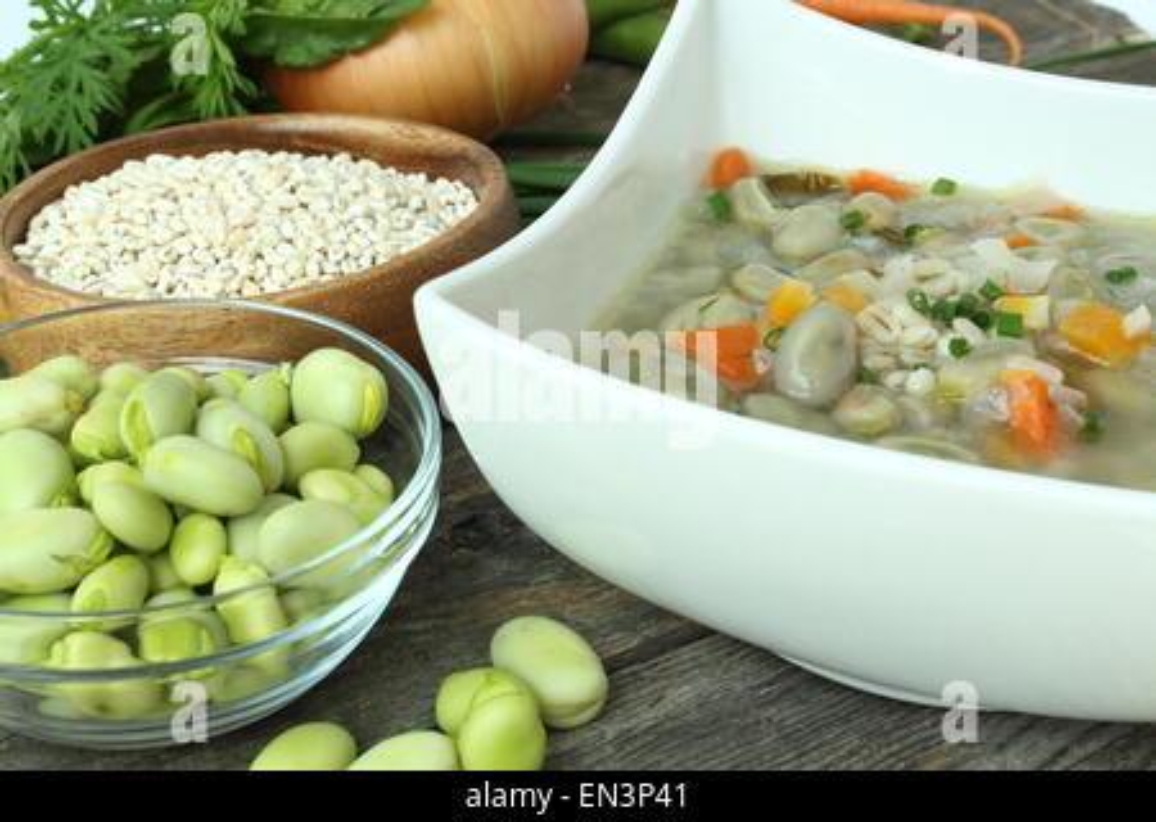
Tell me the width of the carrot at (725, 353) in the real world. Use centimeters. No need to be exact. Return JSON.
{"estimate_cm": 1}
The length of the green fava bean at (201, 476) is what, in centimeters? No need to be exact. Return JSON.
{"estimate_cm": 2}
